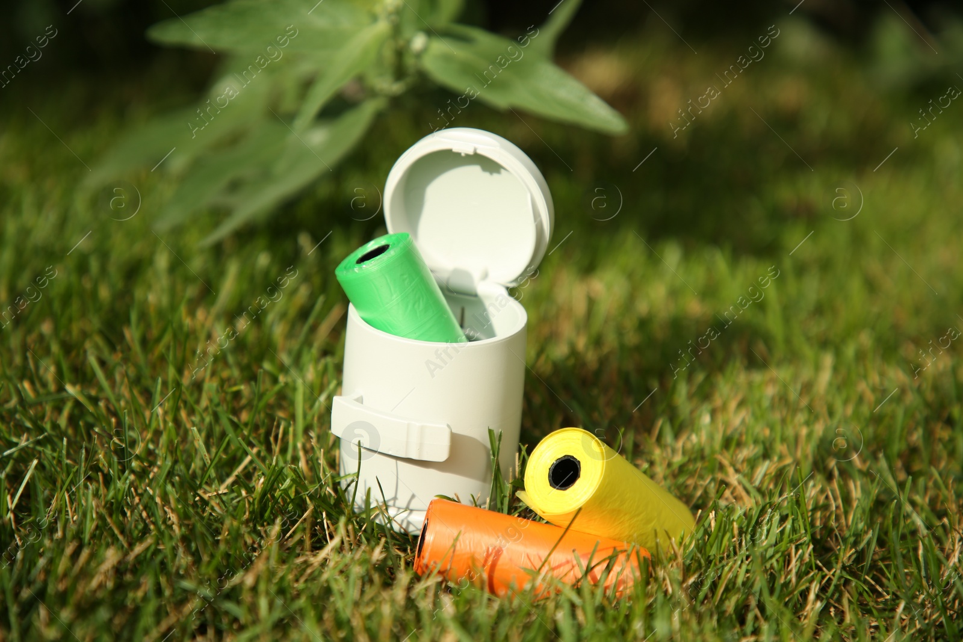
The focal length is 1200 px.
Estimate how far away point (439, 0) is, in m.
0.44
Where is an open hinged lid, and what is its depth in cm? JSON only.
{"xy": [471, 208], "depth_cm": 36.4}
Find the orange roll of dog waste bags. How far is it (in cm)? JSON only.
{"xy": [517, 550], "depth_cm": 32.4}
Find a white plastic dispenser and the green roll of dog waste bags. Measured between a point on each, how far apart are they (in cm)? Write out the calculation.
White plastic dispenser: at (438, 379), depth ≈ 32.7 cm
Green roll of dog waste bags: at (398, 290), depth ≈ 32.8 cm
Gap in the image plane ≈ 2.7 cm
Depth gap = 32.8 - 32.7 = 0.1 cm
Distance = √(gap in the image plane² + depth gap²) = √(2.7² + 0.1²) = 2.7 cm
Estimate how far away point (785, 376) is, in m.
0.43
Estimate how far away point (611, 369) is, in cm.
43.3
